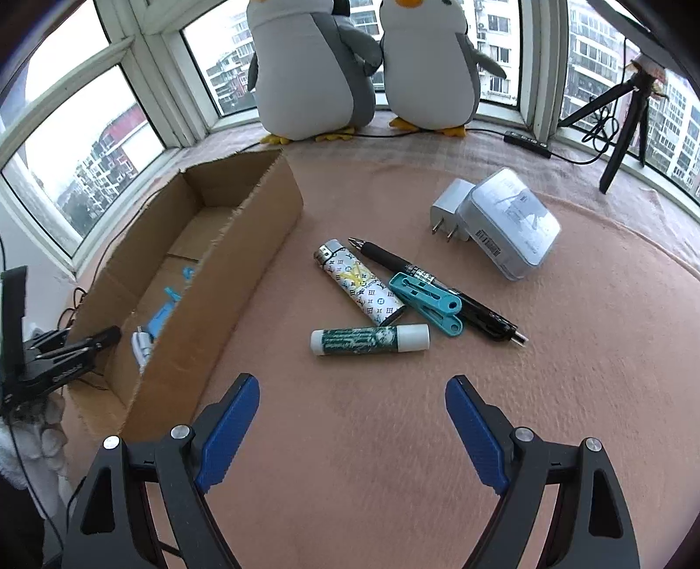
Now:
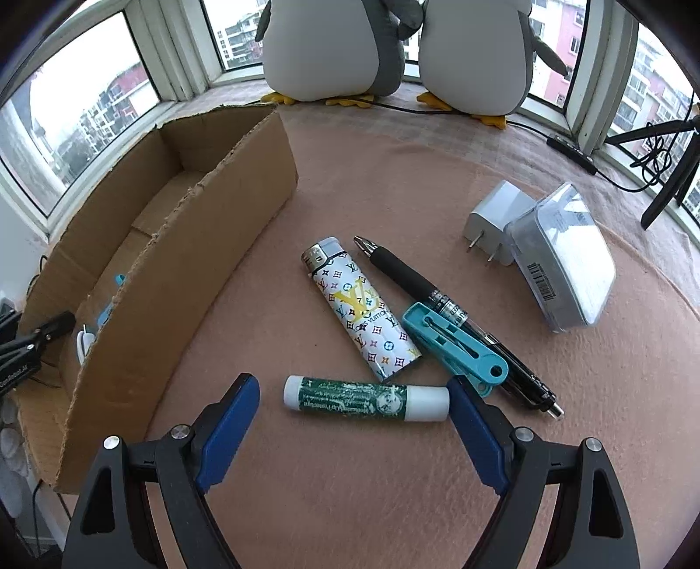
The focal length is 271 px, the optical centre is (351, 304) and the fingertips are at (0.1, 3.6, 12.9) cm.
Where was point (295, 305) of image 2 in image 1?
[314, 287]
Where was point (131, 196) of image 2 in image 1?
[162, 231]
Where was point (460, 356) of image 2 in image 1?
[428, 300]
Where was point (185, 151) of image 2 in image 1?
[207, 190]
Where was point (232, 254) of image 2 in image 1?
[264, 258]
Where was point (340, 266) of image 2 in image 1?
[341, 257]
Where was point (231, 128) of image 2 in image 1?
[246, 169]
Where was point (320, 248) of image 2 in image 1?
[326, 247]
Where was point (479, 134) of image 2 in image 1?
[442, 145]
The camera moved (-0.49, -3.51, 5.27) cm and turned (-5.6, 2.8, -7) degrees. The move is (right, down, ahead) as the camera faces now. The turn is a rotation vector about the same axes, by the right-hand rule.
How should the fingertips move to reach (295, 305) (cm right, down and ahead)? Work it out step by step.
Same point in image 1: (314, 287)
Lens distortion: small
Corrected for the turn = (314, 287) rotated by (5.6, -2.8, 7) degrees = (304, 255)
Shift in y = 255 − 305 = -50 px
Pixels from centre = 255 − 304 = -49 px
Depth = (focal length × move down − pixels from centre × move ahead) ÷ shift = (271 × (-3.51) − (-49) × 5.27) ÷ (-50) = (-951.21 − (-258.23)) ÷ (-50) = -692.98 ÷ (-50) = 13.9 cm
Right of the camera = (x − centre x) × depth ÷ focal length = (295 − 351) × 13.9 ÷ 271 = -2.9 cm
Down from the camera = (y − centre y) × depth ÷ focal length = (305 − 304) × 13.9 ÷ 271 = 0.1 cm
Offset = (right, down, depth) − fingertips = (-2.9, 0.1, 13.9) − (0.1, 3.6, 12.9) = (-3.0, -3.5, 1.0) cm
Would the fingertips close on that exact spot? no
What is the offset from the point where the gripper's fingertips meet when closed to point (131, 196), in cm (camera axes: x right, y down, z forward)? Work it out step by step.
Same point in image 1: (162, 231)
Lens distortion: too large to triangulate
Depth by eye ≈ 17.7 cm
Right of the camera ≈ -20.7 cm
Down from the camera ≈ -10.2 cm
Offset = (right, down, depth) − fingertips = (-20.7, -10.2, 17.7) − (0.1, 3.6, 12.9) = (-20.8, -13.8, 4.8) cm
Would the fingertips close on that exact spot? no
